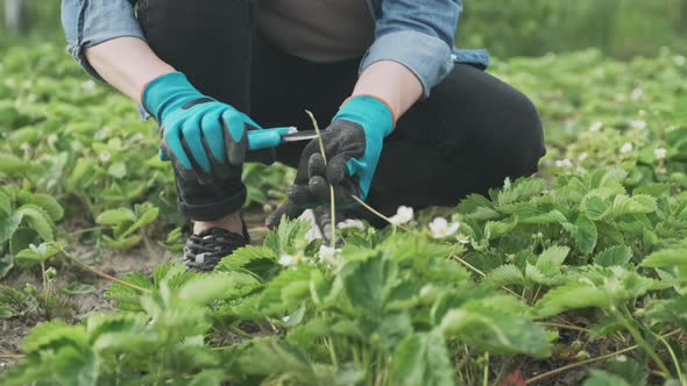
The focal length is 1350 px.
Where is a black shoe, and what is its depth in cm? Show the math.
Location: (212, 248)
Endpoints: (184, 261), (247, 233)
Size in the image = √((247 - 184)² + (261 - 233)²) = 69 px
Actual size ≈ 9.9 cm
Distance from the camera = focal length · actual size / size in the image = 1350 · 9.9 / 69 = 193.7 cm
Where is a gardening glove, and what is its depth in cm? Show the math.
Location: (341, 158)
Endpoints: (275, 226), (386, 102)
Size in the image = √((386 - 275)² + (226 - 102)²) = 166 px
Actual size ≈ 20.9 cm
Distance from the camera = focal length · actual size / size in the image = 1350 · 20.9 / 166 = 170.0 cm
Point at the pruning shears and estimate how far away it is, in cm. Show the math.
Location: (270, 138)
Endpoints: (160, 155), (316, 131)
Size in the image = √((316 - 160)² + (155 - 131)²) = 158 px
Actual size ≈ 19.5 cm
Distance from the camera = focal length · actual size / size in the image = 1350 · 19.5 / 158 = 166.6 cm
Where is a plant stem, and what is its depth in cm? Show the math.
Location: (331, 186)
Endpoints: (310, 112), (335, 247)
Size in the image = √((335 - 310)² + (247 - 112)²) = 137 px
Actual size ≈ 15.7 cm
Distance from the camera = focal length · actual size / size in the image = 1350 · 15.7 / 137 = 154.7 cm
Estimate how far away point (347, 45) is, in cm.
203.5
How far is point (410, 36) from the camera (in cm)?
187.7
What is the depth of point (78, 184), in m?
2.353
